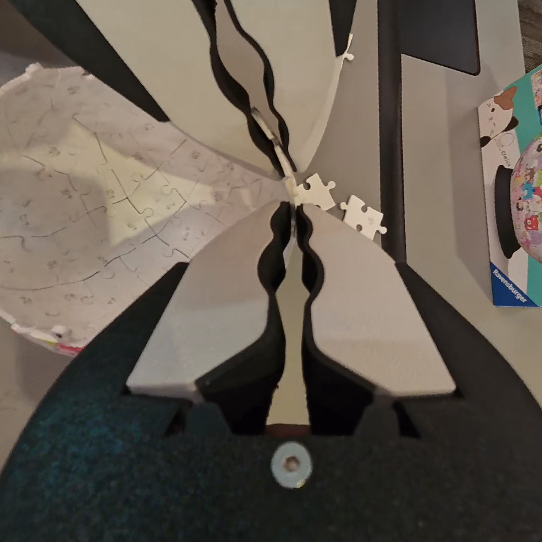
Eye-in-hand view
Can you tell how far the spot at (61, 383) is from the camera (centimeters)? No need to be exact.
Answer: 7 cm
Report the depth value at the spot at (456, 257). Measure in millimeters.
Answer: 274 mm
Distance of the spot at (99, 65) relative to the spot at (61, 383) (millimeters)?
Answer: 84 mm
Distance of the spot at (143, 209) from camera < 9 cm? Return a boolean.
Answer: False
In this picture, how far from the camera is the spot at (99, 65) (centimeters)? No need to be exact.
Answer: 9 cm
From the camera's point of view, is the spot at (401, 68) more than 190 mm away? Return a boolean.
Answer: True
